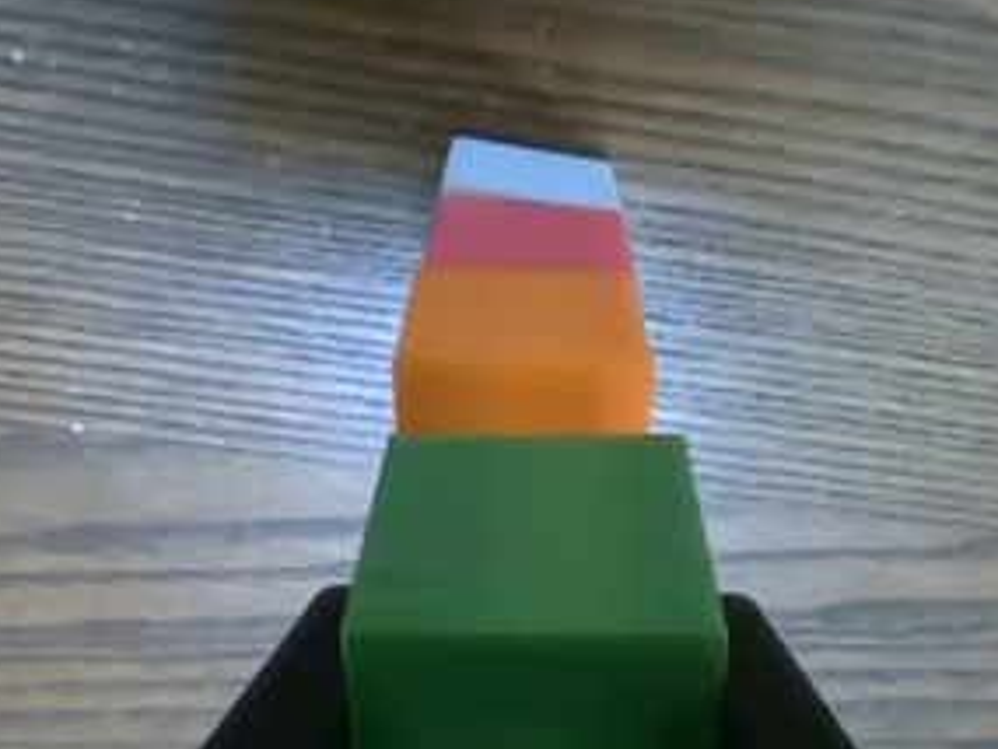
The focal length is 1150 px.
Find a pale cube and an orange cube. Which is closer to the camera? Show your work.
Pale cube: pixel (534, 180), depth ≈ 16.9 cm
Orange cube: pixel (530, 351), depth ≈ 11.9 cm
Compare the depths: 11.9 < 16.9
Closer to the camera: orange cube
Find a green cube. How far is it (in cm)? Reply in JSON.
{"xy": [534, 663], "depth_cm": 8.3}
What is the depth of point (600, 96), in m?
0.181
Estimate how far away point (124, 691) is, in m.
0.222
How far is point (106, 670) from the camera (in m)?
0.220
